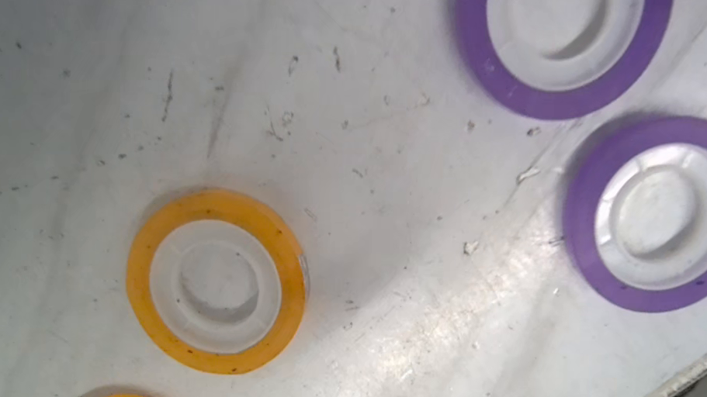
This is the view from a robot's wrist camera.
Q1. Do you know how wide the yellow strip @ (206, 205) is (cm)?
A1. around 5.4 centimetres

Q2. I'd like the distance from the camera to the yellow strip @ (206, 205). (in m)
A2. around 0.150 metres

